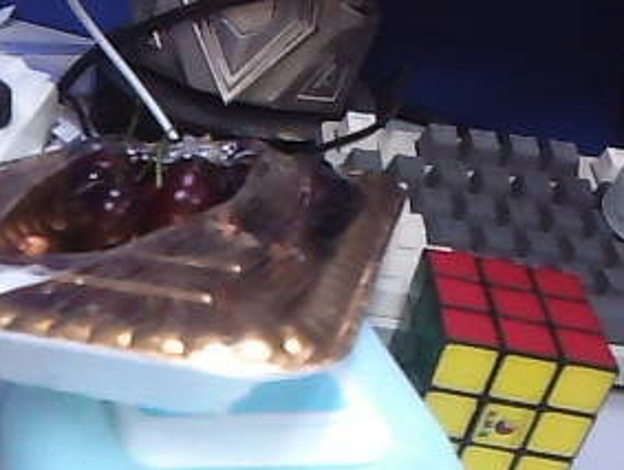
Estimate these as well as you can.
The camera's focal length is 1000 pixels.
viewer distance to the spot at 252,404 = 26 cm
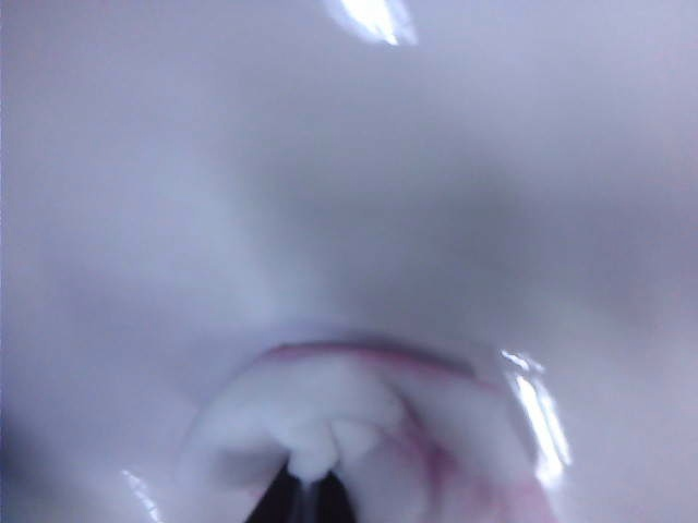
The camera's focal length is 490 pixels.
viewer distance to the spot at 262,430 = 10 cm
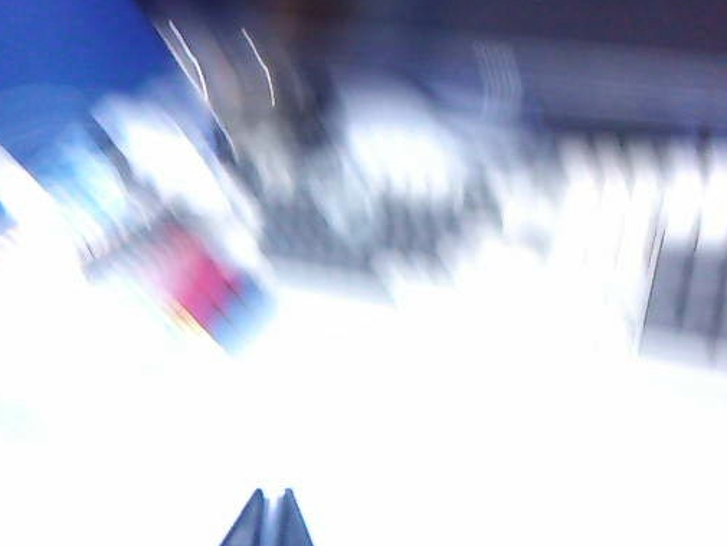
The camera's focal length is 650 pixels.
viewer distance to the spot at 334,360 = 48 cm
